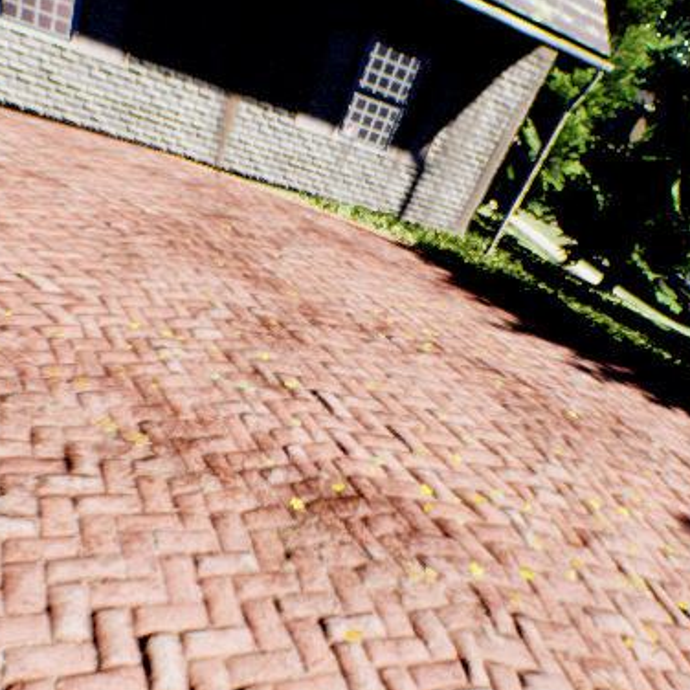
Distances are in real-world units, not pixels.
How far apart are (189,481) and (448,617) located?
1.59 metres

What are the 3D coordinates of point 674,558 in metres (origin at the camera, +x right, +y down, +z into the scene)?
(2.41, 1.59, 4.48)

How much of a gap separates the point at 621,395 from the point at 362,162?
561 cm

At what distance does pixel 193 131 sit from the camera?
9061 millimetres

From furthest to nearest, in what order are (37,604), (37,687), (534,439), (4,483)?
(534,439)
(4,483)
(37,604)
(37,687)

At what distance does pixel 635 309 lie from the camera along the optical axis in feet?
48.3

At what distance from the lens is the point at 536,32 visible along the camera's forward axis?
8311mm

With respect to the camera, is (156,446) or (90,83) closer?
(156,446)

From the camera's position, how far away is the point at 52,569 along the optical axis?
8.26 feet

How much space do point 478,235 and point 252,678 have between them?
10.8 meters

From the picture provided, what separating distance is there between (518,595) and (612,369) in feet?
16.3

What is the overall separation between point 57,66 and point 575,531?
28.2ft

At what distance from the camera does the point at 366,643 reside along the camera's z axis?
2.77 metres

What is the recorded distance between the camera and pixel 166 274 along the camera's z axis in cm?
557

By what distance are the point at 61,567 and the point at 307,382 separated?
2470 millimetres

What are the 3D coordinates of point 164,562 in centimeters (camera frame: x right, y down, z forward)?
(-89, 107, 276)

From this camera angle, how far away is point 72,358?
12.9 feet

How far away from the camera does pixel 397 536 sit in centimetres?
349

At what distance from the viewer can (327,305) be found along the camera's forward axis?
624cm

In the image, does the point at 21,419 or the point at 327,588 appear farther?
the point at 21,419

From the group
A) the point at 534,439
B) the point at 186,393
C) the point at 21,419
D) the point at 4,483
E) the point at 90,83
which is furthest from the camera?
the point at 90,83

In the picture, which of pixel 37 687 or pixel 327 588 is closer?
pixel 37 687

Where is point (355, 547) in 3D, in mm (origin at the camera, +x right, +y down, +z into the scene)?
(49, 1155, 3298)
